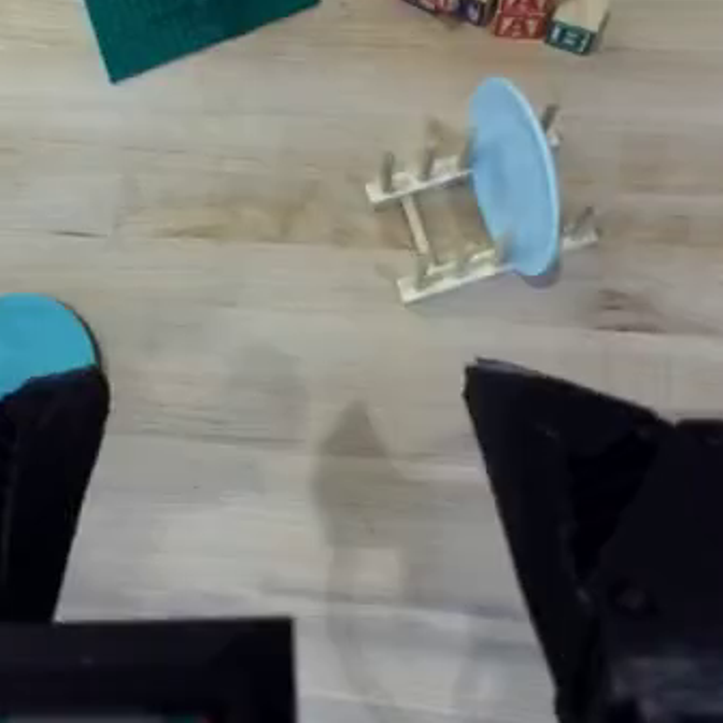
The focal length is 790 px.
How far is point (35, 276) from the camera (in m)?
0.553
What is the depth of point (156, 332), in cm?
53.4
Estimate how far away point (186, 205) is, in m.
0.547
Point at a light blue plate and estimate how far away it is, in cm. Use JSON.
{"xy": [513, 156], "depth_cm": 44.0}
